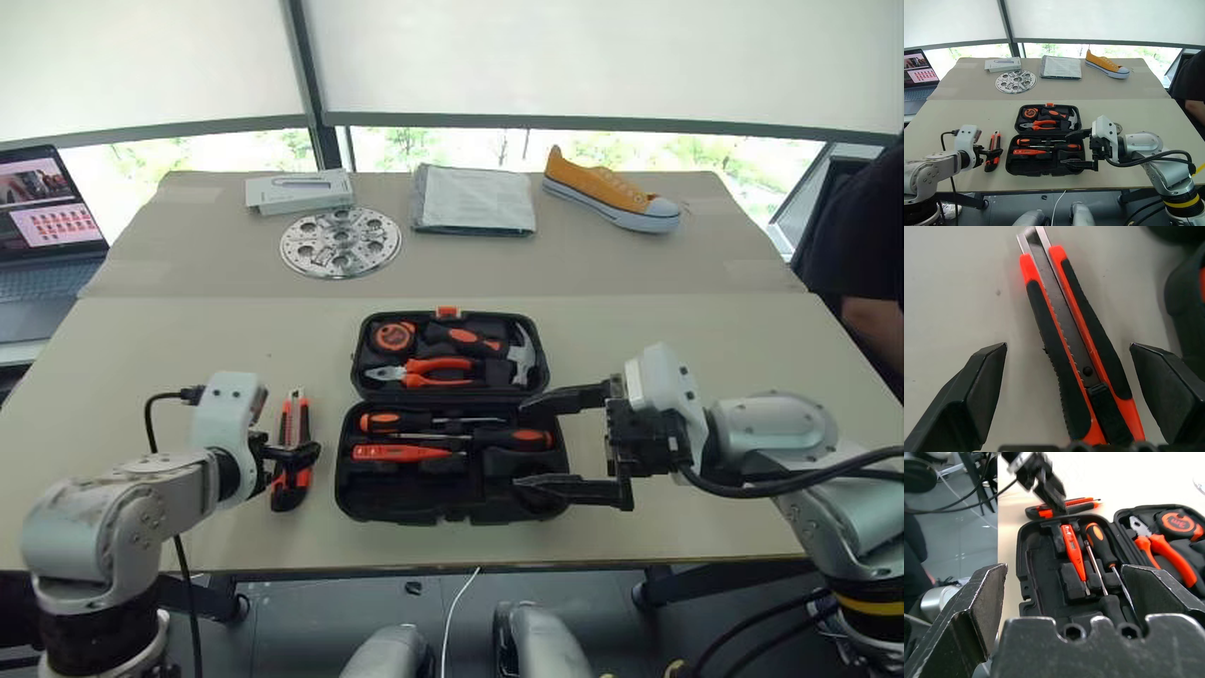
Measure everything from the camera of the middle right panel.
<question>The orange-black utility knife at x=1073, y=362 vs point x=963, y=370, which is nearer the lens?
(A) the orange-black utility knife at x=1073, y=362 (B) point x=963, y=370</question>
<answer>(B) point x=963, y=370</answer>
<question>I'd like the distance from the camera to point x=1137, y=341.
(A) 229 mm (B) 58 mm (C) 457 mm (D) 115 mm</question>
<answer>(D) 115 mm</answer>
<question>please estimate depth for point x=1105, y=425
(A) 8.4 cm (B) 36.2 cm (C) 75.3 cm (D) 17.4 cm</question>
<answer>(A) 8.4 cm</answer>
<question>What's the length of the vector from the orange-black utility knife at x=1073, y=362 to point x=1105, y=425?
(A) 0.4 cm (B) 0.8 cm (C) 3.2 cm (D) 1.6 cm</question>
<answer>(C) 3.2 cm</answer>
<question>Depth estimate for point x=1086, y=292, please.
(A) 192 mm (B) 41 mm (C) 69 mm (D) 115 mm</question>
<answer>(D) 115 mm</answer>
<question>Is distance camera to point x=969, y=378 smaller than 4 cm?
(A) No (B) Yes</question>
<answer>(A) No</answer>
